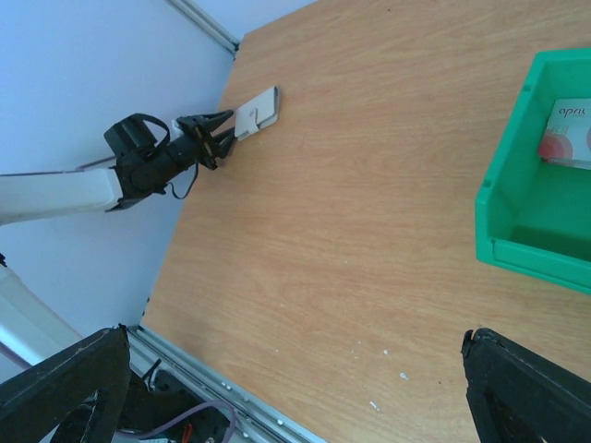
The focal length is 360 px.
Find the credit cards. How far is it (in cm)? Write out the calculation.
Pixel: (568, 133)
Edge pixels: (564, 99), (564, 165)
Apparent span = 165 - 99 = 66 px
True span ≈ 6.1 cm
Depth = focal length × true span / apparent span = 360 × 6.1 / 66 = 33.3 cm
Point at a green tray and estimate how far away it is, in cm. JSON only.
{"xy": [516, 250], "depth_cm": 29.7}
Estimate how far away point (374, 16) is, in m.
0.580
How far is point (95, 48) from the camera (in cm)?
70.9
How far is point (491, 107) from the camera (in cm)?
39.9
